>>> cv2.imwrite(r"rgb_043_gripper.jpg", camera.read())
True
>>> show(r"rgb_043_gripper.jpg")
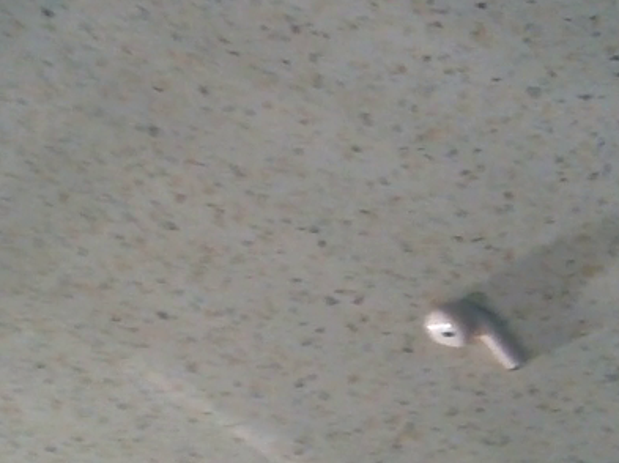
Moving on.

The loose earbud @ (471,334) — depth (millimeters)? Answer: roughly 213mm
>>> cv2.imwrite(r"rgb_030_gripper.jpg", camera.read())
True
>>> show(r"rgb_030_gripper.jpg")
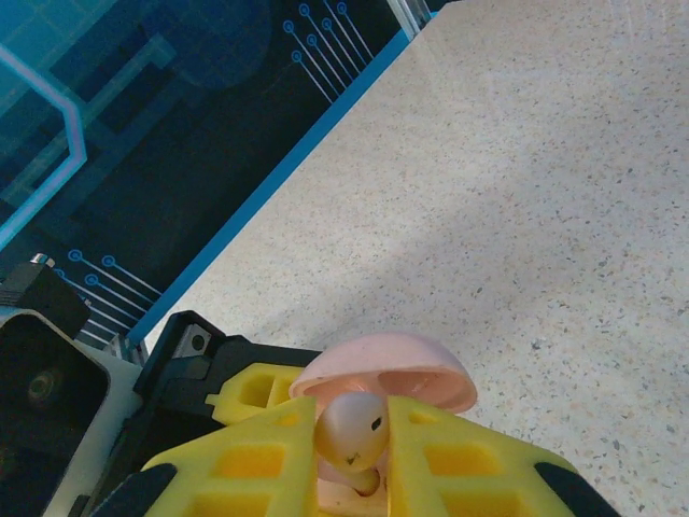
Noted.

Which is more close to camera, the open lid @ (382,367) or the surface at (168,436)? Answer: the open lid @ (382,367)
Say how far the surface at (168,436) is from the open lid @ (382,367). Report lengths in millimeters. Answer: roughly 81mm
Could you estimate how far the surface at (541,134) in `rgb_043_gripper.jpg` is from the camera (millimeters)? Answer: roughly 207mm
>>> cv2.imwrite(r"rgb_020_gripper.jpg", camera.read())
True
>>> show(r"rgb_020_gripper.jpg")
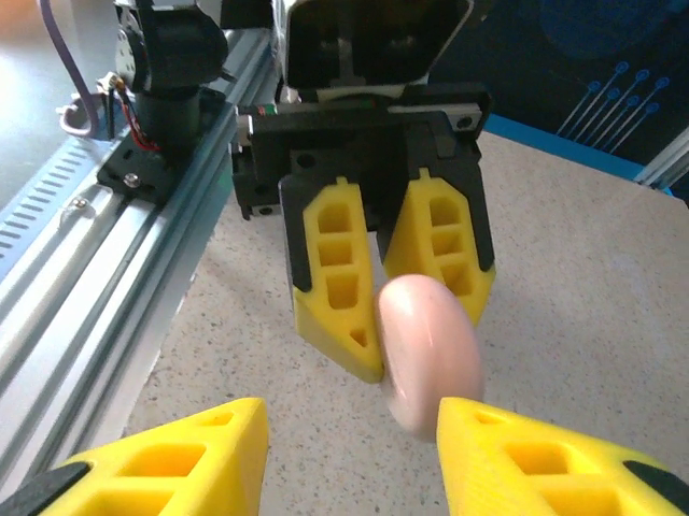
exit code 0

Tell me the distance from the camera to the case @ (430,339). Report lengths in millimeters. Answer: roughly 109mm
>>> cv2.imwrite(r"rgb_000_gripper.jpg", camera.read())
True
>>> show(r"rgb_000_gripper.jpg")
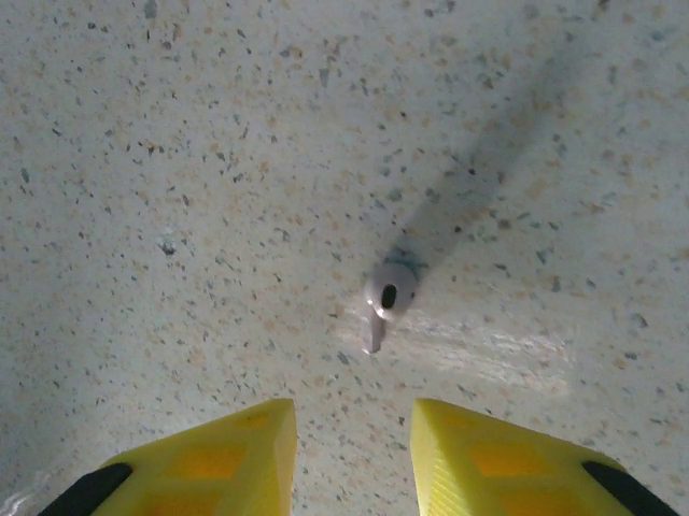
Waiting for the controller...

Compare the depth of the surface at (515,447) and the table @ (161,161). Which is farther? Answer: the table @ (161,161)
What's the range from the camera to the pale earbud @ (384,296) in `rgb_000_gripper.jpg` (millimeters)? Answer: roughly 119mm
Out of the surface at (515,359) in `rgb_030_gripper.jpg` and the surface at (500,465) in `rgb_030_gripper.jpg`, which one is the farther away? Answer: the surface at (515,359) in `rgb_030_gripper.jpg`
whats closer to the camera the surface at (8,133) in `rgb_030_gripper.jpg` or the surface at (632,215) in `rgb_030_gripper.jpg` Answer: the surface at (632,215) in `rgb_030_gripper.jpg`
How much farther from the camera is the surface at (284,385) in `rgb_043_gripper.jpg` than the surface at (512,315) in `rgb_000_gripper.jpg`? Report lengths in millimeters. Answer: 118mm
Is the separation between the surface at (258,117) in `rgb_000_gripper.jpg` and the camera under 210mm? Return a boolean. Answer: true
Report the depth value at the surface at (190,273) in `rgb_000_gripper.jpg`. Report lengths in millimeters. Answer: roughly 149mm
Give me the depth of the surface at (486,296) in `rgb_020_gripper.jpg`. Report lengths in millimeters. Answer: roughly 137mm
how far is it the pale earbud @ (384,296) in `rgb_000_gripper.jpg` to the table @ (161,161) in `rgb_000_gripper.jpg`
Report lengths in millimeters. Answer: roughly 83mm
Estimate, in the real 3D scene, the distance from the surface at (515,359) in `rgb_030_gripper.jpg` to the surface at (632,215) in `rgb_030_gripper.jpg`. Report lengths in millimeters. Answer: roughly 132mm
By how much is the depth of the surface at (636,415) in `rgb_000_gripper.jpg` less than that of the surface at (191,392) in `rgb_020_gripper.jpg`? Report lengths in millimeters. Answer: 201mm
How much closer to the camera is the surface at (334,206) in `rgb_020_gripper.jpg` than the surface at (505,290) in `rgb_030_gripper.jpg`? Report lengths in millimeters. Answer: 180mm
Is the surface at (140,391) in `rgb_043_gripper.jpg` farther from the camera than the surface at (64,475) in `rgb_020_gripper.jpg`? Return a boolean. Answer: true
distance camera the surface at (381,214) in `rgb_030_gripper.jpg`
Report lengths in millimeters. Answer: roughly 457mm
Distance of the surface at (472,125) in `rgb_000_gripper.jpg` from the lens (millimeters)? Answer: roughly 101mm
